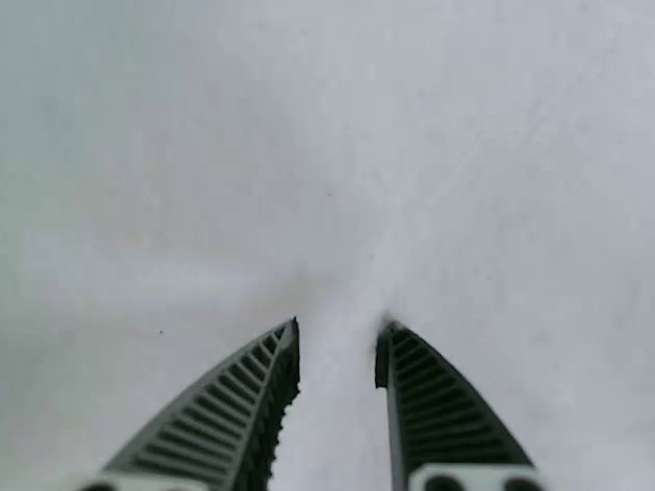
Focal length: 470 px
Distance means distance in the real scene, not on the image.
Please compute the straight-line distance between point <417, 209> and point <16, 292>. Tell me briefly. They're about 12.2 cm apart.
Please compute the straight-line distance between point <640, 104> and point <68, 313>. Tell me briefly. They're about 19.3 cm apart.
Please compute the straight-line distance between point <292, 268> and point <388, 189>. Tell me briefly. They're about 3.9 cm apart.
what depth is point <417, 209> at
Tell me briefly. The camera is 14.9 cm from point <417, 209>.
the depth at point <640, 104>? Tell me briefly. Estimated at 15.7 cm.
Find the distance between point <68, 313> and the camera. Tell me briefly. It's roughly 13.9 cm from the lens.
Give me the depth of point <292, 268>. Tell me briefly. 14.6 cm from the camera.
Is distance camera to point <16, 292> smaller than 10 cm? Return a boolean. False
